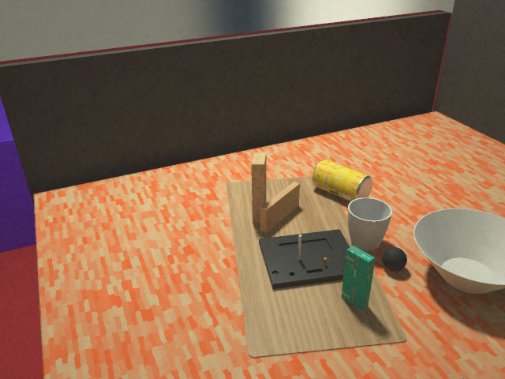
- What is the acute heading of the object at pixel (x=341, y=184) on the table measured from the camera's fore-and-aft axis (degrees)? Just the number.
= 46
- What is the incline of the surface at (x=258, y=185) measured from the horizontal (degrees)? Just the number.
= 90
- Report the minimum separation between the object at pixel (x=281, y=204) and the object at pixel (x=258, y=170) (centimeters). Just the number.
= 0.8
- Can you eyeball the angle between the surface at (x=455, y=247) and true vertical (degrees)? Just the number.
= 39
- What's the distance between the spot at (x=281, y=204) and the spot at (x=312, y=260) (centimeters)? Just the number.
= 15.5
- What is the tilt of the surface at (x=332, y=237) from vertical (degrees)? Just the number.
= 90
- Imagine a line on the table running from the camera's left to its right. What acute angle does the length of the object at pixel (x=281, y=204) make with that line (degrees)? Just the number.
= 53
